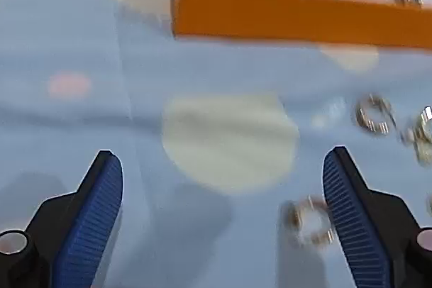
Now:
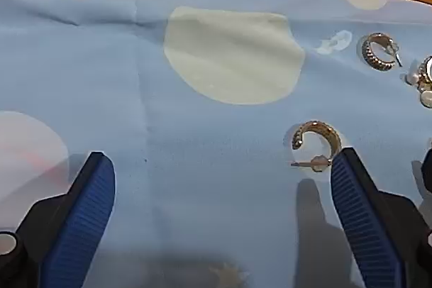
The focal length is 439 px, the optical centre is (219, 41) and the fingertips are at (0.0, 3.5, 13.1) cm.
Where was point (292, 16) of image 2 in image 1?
[285, 93]
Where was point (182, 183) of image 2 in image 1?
[189, 271]
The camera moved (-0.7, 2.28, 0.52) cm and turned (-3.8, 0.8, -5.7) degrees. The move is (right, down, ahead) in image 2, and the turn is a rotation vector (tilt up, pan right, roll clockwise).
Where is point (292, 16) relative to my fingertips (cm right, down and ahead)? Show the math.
In image 1: (285, 93)
Lens distortion: small
Corrected for the turn = (285, 93) rotated by (3.8, -0.8, 5.7) degrees = (274, 70)
Parallax in y = 70 − 16 = 54 px
Pixels from centre = 70 − 41 = 29 px
Depth = (focal length × move down − pixels from centre × move ahead) / parallax = (439 × 2.28 − 29 × 0.52) / 54 = (1000.92 − 15.08) / 54 = 985.84 / 54 = 18.3 cm
Right of the camera = (x − centre x) × depth / focal length = (292 − 219) × 18.3 / 439 = 3.0 cm
Down from the camera = (y − centre y) × depth / focal length = (16 − 41) × 18.3 / 439 = -1.0 cm
Offset = (right, down, depth) − fingertips = (3.0, -1.0, 18.3) − (0.0, 3.5, 13.1) = (3.0, -4.5, 5.2) cm
If I closed now, would that point be between the fingertips? no
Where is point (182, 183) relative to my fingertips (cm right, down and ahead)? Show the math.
In image 1: (189, 271)
Lens distortion: too large to triangulate
Estimated depth ≈ 12.8 cm
Right of the camera ≈ -1.1 cm
Down from the camera ≈ 4.3 cm
Offset = (right, down, depth) − fingertips = (-1.1, 4.3, 12.8) − (0.0, 3.5, 13.1) = (-1.1, 0.8, -0.3) cm
If I closed now, would that point be between the fingertips? yes
